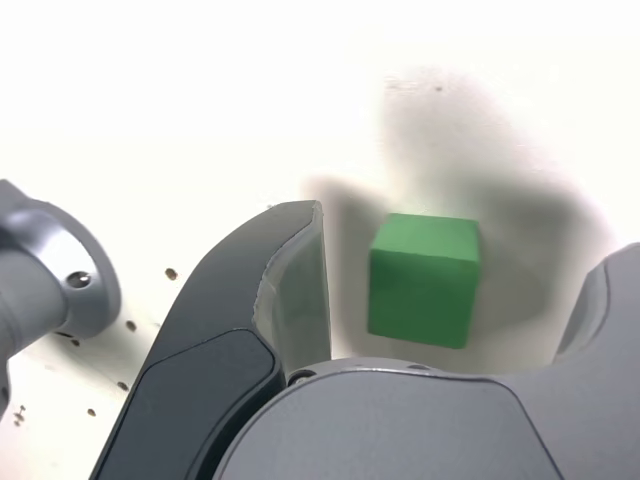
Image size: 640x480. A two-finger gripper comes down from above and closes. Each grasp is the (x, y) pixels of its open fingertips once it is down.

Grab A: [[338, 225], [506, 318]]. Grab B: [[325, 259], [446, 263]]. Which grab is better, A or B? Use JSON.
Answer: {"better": "A", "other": "finger_hits_object"}

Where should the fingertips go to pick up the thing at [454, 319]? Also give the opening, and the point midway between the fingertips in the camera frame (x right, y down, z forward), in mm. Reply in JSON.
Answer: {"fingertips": [[357, 255], [498, 274]], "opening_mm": 62, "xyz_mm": [48, 11, 175]}

